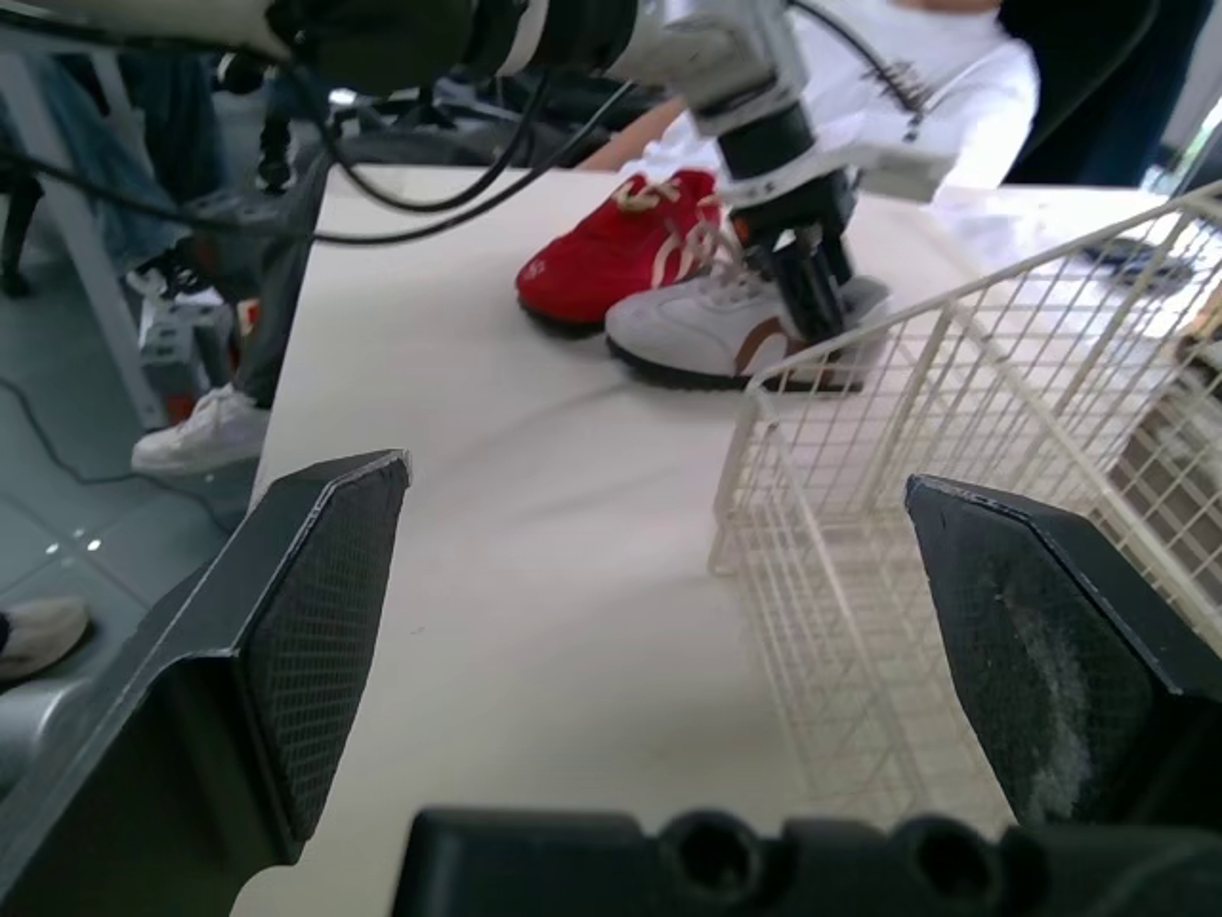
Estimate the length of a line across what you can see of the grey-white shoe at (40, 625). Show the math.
True size: about 9.3 cm
Opposite edges: (35, 600), (48, 666)
Size in the image = sqrt((48 - 35)^2 + (666 - 600)^2) = 67 px
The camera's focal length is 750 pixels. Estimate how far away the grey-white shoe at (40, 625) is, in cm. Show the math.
Distance = focal length * true size / size in the image = 750 * 9.3 / 67 = 104.1 cm
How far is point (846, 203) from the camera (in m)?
0.362
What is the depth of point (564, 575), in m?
0.310
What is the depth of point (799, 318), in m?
0.374
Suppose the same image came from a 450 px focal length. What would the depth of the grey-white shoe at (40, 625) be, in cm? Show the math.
Distance = focal length * true size / size in the image = 450 * 9.3 / 67 = 62.5 cm
